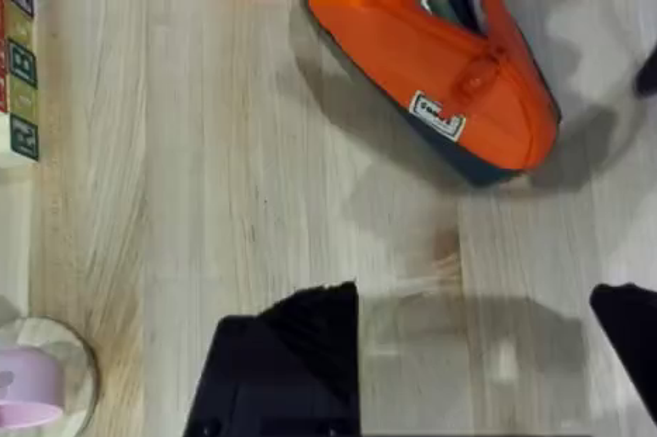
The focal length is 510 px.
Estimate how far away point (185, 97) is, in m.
0.389
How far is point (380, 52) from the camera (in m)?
0.322
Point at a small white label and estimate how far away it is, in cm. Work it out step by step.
Location: (425, 107)
Edges: (412, 101), (461, 131)
Size in pixels = √((461 - 412)² + (131 - 101)²) = 57 px
Physical size ≈ 3.7 cm
Distance from the camera = focal length × physical size / size in pixels = 510 × 3.7 / 57 = 33.1 cm
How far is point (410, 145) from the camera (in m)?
0.366
